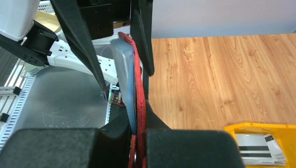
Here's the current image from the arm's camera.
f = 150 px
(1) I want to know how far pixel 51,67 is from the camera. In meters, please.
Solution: 0.658 meters
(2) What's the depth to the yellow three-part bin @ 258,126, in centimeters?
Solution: 40.4 centimeters
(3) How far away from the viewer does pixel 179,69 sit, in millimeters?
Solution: 604 millimeters
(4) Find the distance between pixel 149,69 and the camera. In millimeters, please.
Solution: 178 millimeters
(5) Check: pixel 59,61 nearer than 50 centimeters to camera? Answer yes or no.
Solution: yes
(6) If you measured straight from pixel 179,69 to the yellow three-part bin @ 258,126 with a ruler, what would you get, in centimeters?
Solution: 31.5 centimeters
